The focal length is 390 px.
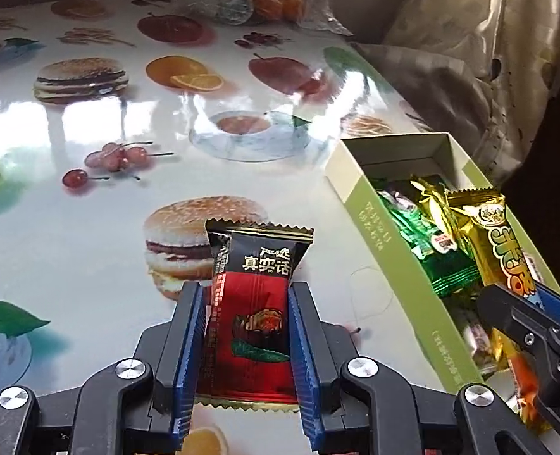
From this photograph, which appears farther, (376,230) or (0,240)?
(376,230)

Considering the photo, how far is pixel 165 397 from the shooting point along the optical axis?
7.2cm

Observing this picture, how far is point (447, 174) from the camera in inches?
14.82

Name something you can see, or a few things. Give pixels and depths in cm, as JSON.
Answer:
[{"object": "table", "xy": [23, 227], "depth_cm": 21.4}]

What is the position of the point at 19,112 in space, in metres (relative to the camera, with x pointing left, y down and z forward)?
(0.222, -0.095, 0.269)

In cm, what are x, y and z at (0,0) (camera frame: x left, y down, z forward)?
(39.2, -31.9, 37.6)

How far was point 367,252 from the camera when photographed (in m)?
0.29

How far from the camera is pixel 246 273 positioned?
121 millimetres

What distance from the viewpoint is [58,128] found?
0.892 feet

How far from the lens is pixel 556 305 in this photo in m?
0.15

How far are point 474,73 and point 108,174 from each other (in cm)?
69.0

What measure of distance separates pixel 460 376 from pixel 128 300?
8.41 inches

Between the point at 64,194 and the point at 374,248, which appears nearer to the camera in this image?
the point at 64,194

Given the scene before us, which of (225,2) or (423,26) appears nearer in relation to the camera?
(225,2)

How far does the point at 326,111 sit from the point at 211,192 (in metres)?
0.17

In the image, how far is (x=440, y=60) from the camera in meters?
0.64

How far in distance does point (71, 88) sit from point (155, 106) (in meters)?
0.09

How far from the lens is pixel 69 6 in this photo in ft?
1.31
